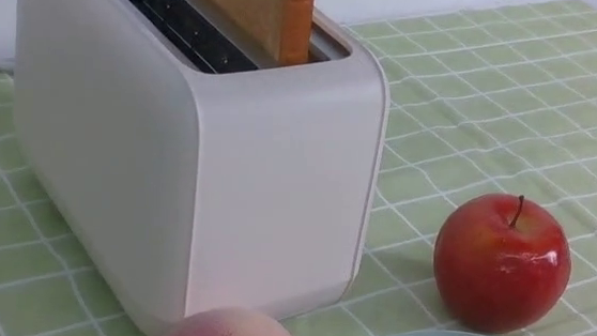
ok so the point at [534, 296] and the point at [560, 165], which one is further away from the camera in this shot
The point at [560, 165]

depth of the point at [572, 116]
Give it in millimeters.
849 mm

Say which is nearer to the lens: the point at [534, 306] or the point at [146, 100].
The point at [146, 100]

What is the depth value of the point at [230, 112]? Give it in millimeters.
423 mm

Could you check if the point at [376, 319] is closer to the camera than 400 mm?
Nope

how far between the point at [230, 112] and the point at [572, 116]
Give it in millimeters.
503 mm

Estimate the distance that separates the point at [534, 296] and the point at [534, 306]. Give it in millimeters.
7 mm

